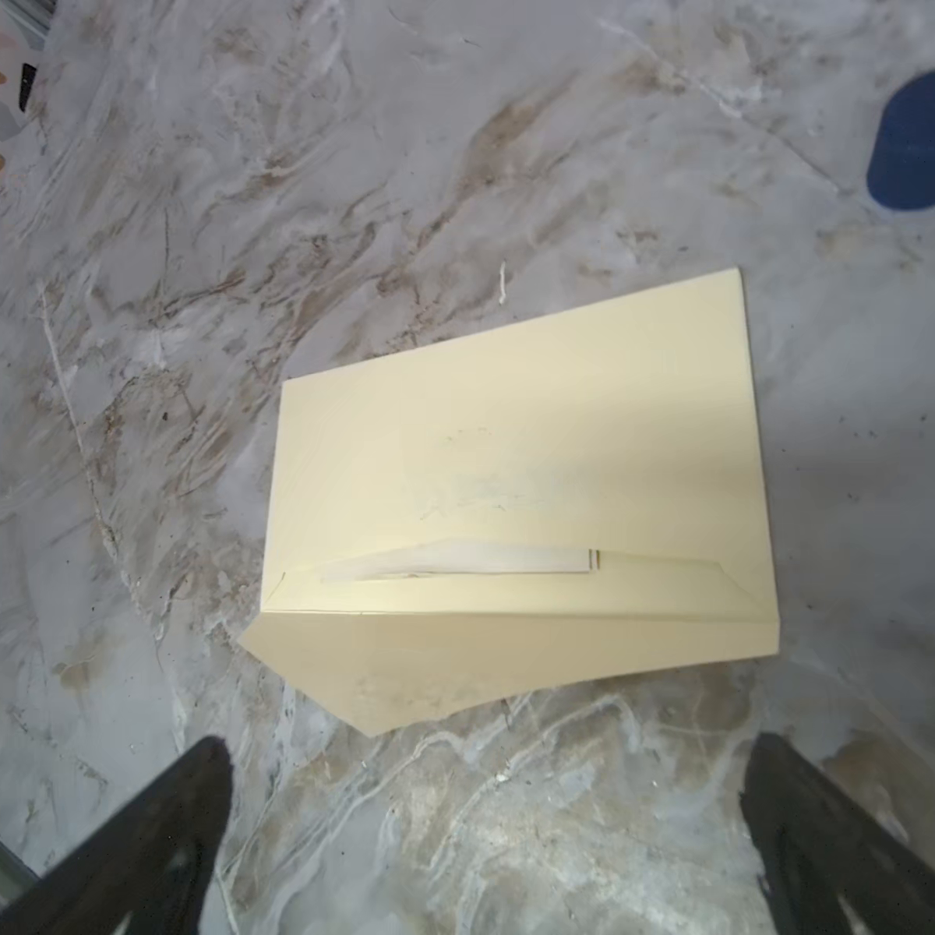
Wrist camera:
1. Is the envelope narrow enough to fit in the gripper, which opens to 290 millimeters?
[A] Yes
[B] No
[A]
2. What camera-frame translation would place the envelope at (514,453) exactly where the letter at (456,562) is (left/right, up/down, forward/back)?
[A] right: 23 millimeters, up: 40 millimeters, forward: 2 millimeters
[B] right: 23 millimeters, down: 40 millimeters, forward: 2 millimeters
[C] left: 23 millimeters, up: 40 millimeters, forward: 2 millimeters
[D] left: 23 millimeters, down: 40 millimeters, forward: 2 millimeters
[D]
